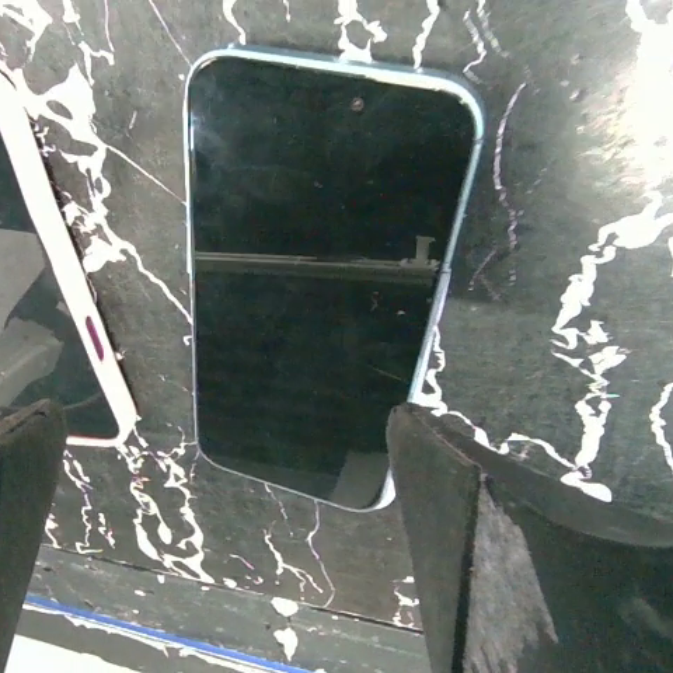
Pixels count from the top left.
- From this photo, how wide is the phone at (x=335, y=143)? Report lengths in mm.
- Something like 77 millimeters.
